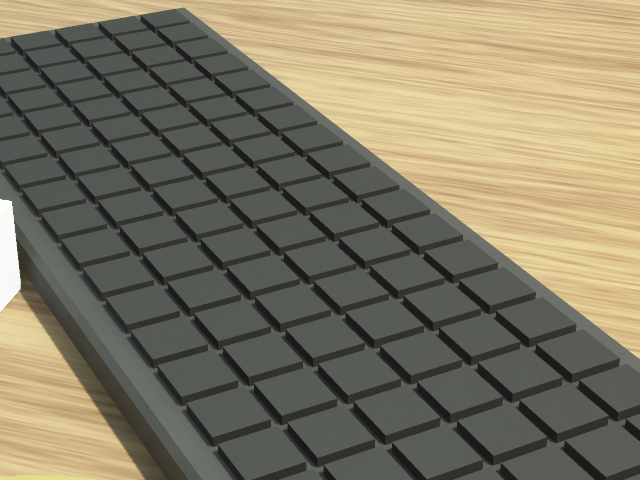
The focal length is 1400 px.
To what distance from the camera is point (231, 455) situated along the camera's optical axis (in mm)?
337

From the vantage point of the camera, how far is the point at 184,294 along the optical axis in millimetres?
401

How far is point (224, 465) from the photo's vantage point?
0.34 m

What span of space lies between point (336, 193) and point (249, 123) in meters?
0.06

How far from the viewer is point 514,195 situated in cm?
49.4

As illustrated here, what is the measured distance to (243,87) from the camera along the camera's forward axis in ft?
1.74

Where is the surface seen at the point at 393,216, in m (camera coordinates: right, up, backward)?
(0.023, 0.007, -0.443)

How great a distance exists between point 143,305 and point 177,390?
0.141ft

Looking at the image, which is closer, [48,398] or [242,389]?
[242,389]

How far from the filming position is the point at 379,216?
1.461 feet

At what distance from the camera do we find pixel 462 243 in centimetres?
42.9

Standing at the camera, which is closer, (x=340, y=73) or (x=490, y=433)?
(x=490, y=433)

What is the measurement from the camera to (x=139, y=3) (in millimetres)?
660

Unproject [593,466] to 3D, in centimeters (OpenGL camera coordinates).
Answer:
(6.5, -5.4, -33.5)

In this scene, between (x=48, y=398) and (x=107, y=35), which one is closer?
(x=48, y=398)

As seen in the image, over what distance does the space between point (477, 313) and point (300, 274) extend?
2.16 inches
